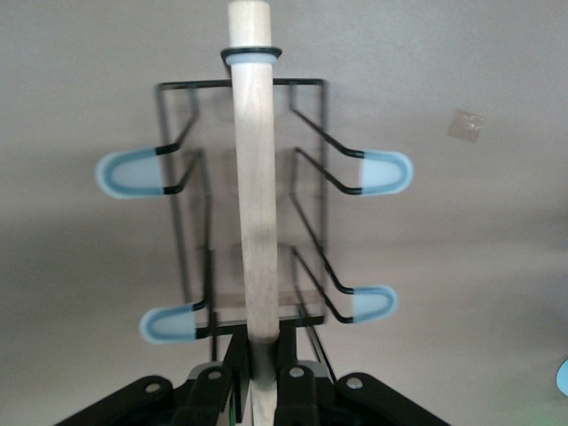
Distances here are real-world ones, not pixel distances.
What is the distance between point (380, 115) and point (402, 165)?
0.534 feet

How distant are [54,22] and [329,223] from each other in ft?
0.898

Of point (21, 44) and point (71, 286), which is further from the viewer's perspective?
point (71, 286)

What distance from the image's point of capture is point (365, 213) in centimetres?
32.9

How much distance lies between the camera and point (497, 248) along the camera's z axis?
0.355 meters

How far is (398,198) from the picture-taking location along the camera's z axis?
1.074 ft

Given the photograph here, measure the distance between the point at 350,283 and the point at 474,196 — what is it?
149mm

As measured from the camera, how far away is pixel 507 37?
288 mm

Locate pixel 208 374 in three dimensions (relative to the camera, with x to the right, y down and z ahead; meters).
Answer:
(-0.027, 0.054, 0.118)

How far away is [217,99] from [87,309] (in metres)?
0.242

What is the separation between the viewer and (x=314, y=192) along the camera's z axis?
1.043 ft

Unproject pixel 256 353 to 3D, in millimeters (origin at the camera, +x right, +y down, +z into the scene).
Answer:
(-13, 58, 145)

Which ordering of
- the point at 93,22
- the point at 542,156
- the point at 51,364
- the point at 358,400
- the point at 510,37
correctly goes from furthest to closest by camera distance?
1. the point at 51,364
2. the point at 542,156
3. the point at 510,37
4. the point at 93,22
5. the point at 358,400

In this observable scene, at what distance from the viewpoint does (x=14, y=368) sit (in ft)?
1.161

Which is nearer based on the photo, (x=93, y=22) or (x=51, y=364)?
(x=93, y=22)

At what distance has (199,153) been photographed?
298mm

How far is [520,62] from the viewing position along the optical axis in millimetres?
296

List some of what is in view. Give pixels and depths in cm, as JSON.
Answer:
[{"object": "wooden rod handle", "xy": [256, 177], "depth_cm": 12.3}]
